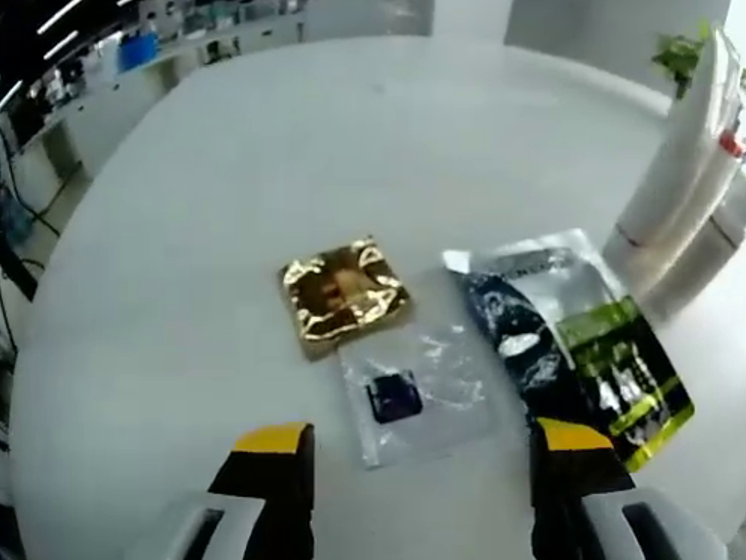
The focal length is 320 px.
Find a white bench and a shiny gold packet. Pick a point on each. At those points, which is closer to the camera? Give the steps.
White bench: at (350, 161), depth ≈ 25.5 cm
Shiny gold packet: at (339, 293), depth ≈ 17.2 cm
Depths: 17.2 < 25.5
Answer: shiny gold packet
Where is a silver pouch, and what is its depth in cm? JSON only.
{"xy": [538, 260], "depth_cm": 19.4}
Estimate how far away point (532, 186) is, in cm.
25.2
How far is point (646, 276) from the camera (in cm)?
18.2
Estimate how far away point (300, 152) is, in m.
0.264
